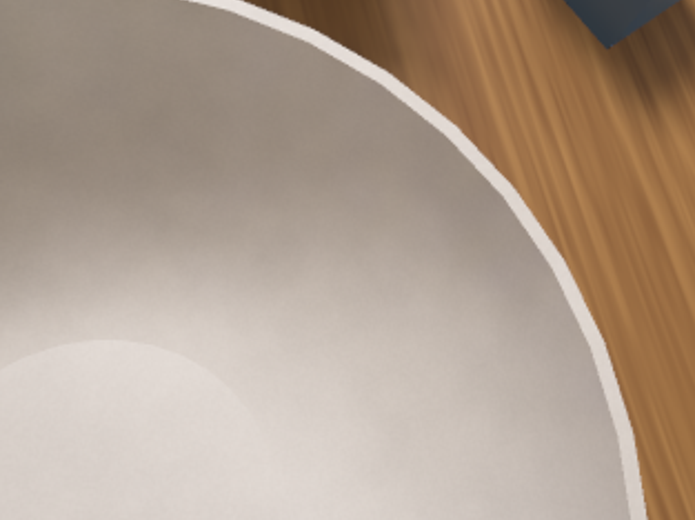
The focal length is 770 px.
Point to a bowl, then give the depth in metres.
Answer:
[187,336], 0.175 metres

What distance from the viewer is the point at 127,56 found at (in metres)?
0.151

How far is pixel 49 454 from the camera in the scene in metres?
0.163

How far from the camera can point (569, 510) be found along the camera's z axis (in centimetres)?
13.7

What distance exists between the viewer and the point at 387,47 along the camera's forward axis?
0.704 ft

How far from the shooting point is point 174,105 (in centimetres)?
15.9

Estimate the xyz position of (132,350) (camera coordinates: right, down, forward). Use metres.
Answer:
(-0.047, 0.019, 0.172)

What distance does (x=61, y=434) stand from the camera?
0.540 feet

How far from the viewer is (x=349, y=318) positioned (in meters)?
0.170

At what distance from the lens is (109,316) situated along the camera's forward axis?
0.567 ft
